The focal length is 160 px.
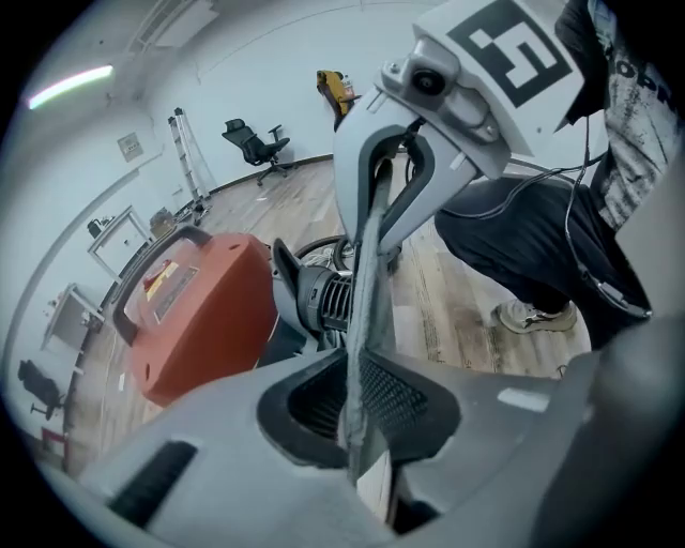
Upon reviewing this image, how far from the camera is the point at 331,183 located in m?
1.48

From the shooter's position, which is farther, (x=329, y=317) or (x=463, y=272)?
(x=463, y=272)

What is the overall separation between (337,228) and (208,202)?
3120mm

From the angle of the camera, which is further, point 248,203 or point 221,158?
point 221,158

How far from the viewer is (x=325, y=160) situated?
2284 millimetres

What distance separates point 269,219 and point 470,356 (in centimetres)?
144.6

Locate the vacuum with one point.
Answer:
[198,320]

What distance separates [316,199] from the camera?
4.175 feet

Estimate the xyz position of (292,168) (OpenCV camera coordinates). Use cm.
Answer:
(-90.6, -169.0, 232.8)

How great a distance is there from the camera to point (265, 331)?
13.0 centimetres

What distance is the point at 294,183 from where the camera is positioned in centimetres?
172.4

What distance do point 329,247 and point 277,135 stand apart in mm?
2591

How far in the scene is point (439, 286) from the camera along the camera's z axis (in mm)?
565

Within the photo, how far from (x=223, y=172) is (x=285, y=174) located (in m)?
1.81

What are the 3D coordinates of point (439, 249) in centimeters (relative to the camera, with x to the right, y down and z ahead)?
(41.8, -9.6, 67.8)

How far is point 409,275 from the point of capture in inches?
24.36

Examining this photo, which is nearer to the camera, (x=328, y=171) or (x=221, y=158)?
(x=328, y=171)

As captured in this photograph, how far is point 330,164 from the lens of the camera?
81.14 inches

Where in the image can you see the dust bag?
(363, 311)
